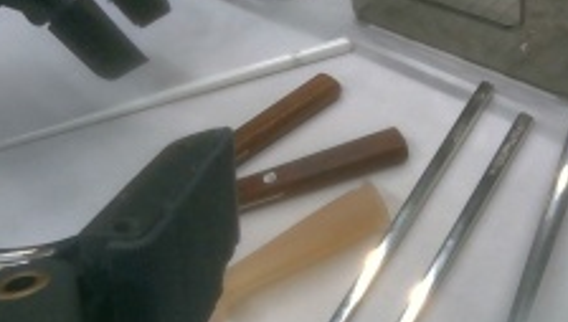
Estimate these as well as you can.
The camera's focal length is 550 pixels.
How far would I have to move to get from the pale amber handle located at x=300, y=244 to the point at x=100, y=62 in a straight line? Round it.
Approximately 14 cm
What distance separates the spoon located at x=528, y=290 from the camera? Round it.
Approximately 18 cm
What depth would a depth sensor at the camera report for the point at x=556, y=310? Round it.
Approximately 18 cm
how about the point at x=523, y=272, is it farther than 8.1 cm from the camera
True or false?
True
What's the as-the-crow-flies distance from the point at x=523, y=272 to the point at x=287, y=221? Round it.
Approximately 10 cm
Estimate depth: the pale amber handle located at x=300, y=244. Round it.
Approximately 22 cm
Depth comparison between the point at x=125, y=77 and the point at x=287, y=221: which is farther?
The point at x=125, y=77
